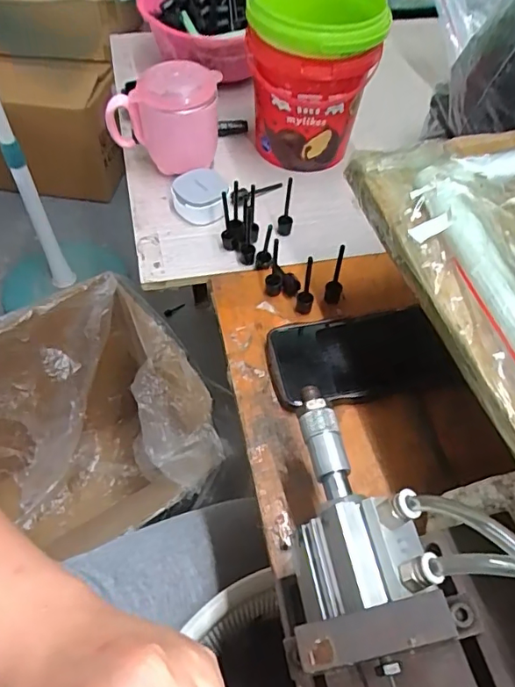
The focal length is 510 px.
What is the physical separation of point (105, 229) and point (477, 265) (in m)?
1.41

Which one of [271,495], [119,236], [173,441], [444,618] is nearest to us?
[444,618]

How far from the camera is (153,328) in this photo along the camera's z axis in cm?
78.0

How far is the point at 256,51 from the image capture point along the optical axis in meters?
0.50

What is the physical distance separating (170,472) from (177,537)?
0.15m

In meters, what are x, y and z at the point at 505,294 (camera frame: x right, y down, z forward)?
(0.137, -0.027, 0.281)

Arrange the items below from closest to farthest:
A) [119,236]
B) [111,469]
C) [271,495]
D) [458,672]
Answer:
[458,672] → [271,495] → [111,469] → [119,236]

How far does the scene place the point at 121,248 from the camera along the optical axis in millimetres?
1560

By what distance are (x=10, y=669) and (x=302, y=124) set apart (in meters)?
0.51

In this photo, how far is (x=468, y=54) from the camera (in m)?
0.47

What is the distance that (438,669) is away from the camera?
267 mm

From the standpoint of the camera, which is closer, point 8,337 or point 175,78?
point 175,78

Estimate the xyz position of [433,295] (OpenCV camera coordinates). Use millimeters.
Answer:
(104, -28, 303)

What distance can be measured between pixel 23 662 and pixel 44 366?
2.337 feet

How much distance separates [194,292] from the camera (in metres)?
1.35

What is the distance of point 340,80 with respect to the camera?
49.2 cm

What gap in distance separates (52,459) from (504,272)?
0.94 m

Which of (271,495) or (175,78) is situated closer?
(271,495)

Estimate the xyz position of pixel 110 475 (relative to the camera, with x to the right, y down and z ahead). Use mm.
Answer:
(-295, 266, 1025)

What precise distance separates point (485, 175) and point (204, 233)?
0.27 m

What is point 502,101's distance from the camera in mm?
434

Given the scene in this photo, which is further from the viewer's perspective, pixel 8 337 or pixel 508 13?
pixel 8 337

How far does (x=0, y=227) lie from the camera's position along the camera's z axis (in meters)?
1.46
